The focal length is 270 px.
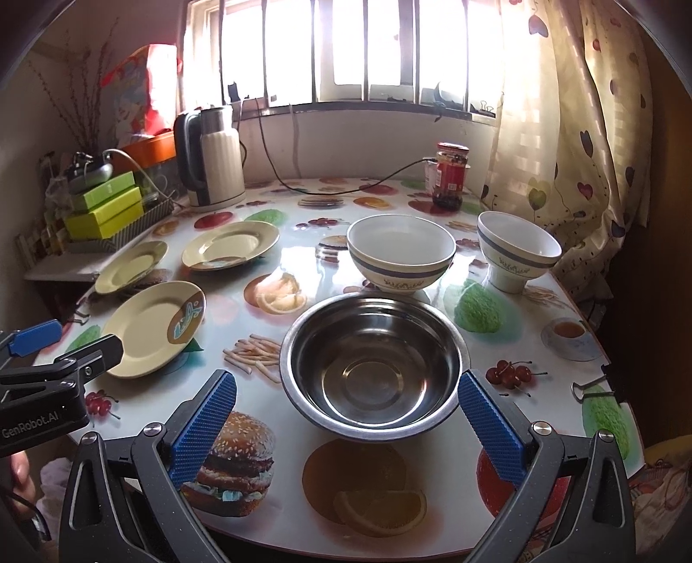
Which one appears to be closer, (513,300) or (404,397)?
(404,397)

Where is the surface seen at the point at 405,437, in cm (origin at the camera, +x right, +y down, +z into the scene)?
(3.1, 7.6, 12.4)

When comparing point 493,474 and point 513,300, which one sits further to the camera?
point 513,300

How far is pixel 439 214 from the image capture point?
477mm

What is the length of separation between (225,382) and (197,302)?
19.7cm

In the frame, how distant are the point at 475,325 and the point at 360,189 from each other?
1.538ft

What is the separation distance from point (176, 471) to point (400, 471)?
0.447 ft

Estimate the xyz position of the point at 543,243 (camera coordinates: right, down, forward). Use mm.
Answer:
(251, -65, 266)

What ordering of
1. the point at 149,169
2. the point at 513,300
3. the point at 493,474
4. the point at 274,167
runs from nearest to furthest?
1. the point at 493,474
2. the point at 513,300
3. the point at 149,169
4. the point at 274,167

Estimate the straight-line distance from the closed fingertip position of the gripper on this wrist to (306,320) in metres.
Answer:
0.079

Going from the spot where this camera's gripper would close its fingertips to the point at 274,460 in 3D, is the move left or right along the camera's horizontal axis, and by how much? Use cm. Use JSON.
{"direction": "left", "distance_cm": 4.8}

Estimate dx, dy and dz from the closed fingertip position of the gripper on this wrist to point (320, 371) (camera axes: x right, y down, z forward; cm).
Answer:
(-2.0, 2.3, 6.9)

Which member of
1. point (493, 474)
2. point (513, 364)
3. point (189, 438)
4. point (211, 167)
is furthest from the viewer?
point (211, 167)

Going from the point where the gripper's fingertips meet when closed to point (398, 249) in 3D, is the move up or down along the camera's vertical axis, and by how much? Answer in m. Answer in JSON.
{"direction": "up", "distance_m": 0.085}

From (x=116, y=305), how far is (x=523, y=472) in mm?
438

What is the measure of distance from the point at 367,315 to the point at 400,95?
2.297 ft

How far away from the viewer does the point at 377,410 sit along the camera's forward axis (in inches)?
7.01

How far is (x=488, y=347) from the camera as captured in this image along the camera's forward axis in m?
0.219

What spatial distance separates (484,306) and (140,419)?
35.5 centimetres

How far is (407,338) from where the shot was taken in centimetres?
21.2

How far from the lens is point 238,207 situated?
1.745 feet

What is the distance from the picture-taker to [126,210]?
0.452 meters

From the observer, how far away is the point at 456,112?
561mm

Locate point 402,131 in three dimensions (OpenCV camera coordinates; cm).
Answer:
(15.4, -44.0, 61.3)

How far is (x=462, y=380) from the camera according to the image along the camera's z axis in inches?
4.07

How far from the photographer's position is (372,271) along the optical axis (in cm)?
23.6

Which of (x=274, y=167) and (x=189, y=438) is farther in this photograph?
(x=274, y=167)
